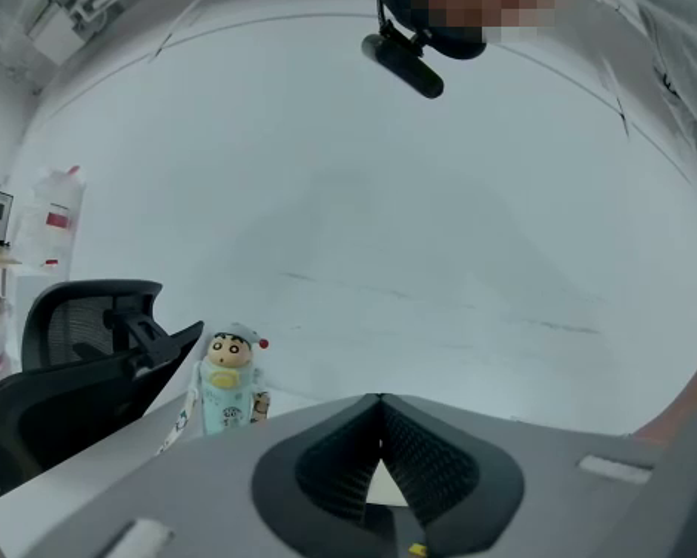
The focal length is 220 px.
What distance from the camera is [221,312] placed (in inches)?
21.34

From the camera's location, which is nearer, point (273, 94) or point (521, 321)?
point (521, 321)

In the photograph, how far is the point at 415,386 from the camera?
0.500 meters

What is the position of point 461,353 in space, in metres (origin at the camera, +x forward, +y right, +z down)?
(0.495, 0.280, 0.188)

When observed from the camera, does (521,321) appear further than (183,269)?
No

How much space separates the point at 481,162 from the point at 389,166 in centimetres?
25.8

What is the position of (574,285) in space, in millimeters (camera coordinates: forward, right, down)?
(471, 668, 16)

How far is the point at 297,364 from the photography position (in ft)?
1.720

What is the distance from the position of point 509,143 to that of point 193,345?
99.6cm

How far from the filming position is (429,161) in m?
0.513

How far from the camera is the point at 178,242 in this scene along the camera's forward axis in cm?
55.7

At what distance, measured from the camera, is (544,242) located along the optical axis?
0.483 m

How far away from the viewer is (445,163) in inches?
20.07

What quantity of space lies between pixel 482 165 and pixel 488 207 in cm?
12.1

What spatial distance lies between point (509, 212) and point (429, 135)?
0.300 m

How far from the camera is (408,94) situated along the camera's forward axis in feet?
1.708
